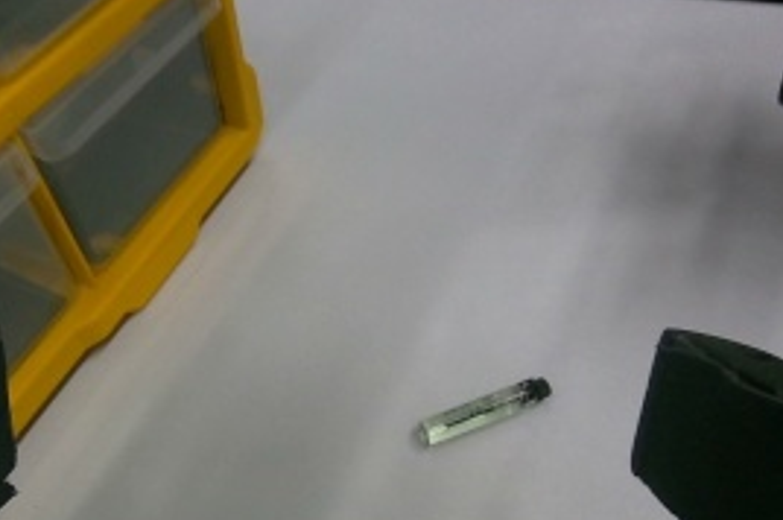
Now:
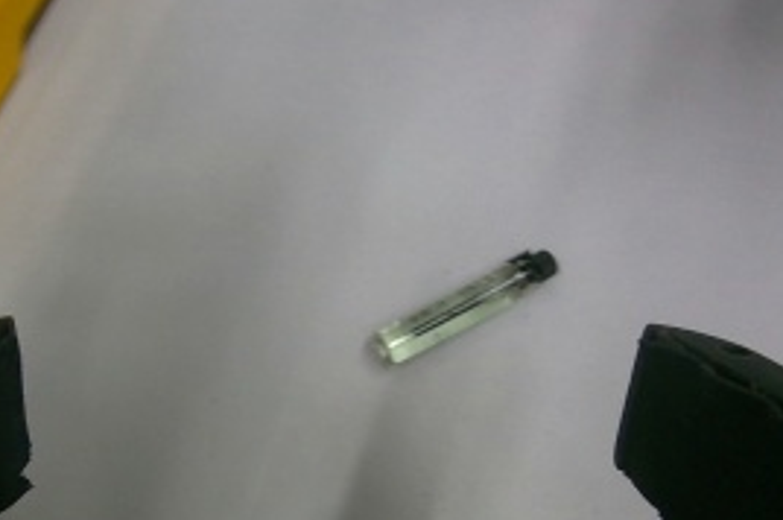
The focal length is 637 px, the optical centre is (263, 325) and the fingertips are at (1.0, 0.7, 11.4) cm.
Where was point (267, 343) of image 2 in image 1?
[342, 424]
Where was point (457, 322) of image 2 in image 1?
[477, 420]
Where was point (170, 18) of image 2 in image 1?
[297, 218]
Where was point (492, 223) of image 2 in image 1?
[509, 359]
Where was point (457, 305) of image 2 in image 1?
[477, 407]
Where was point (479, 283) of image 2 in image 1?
[494, 395]
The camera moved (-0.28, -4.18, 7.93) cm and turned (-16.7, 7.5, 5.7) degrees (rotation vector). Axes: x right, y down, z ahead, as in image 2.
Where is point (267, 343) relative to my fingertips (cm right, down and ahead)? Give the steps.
Match in image 1: (342, 424)
Lens distortion: small
With the camera's turn undone = (342, 424) rotated by (16.7, -7.5, -5.7) degrees = (258, 233)
Disparity in y = 233 - 343 = -110 px
Pixels from centre = 233 - 325 = -92 px
Depth = (focal length × move down - pixels from centre × move ahead) / disparity = (637 × (-4.18) - (-92) × 7.93) / (-110) = (-2662.66 - (-729.56)) / (-110) = -1933.1 / (-110) = 17.6 cm
Right of the camera = (x - centre x) × depth / focal length = (267 - 263) × 17.6 / 637 = 0.1 cm
Down from the camera = (y - centre y) × depth / focal length = (343 - 325) × 17.6 / 637 = 0.5 cm
Offset = (right, down, depth) - fingertips = (0.1, 0.5, 17.6) - (1.0, 0.7, 11.4) = (-0.9, -0.2, 6.2) cm
If I closed now, would that point be between the fingertips? no
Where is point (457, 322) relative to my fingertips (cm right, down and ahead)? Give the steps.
Match in image 1: (477, 420)
Lens distortion: small
With the camera's turn undone = (477, 420) rotated by (16.7, -7.5, -5.7) degrees = (387, 216)
Disparity in y = 216 - 322 = -106 px
Pixels from centre = 216 - 325 = -109 px
Depth = (focal length × move down - pixels from centre × move ahead) / disparity = (637 × (-4.18) - (-109) × 7.93) / (-106) = (-2662.66 - (-864.37)) / (-106) = -1798.29 / (-106) = 17.0 cm
Right of the camera = (x - centre x) × depth / focal length = (457 - 263) × 17.0 / 637 = 5.2 cm
Down from the camera = (y - centre y) × depth / focal length = (322 - 325) × 17.0 / 637 = -0.1 cm
Offset = (right, down, depth) - fingertips = (5.2, -0.1, 17.0) - (1.0, 0.7, 11.4) = (4.2, -0.8, 5.6) cm
If I closed now, would that point be between the fingertips? no
